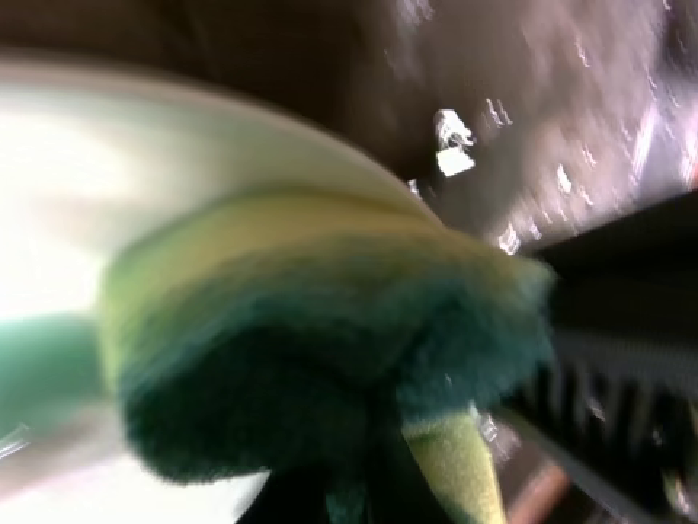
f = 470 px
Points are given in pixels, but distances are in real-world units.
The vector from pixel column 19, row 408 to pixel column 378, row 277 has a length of 0.059 m.
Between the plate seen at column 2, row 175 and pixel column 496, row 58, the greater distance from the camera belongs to pixel column 496, row 58.
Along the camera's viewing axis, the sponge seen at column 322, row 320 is 0.070 m out.
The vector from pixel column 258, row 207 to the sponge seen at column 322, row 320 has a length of 0.020 m.
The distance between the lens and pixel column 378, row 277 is 0.071 m.
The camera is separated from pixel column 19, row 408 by 0.072 m.
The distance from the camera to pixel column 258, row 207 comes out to 0.073 m.
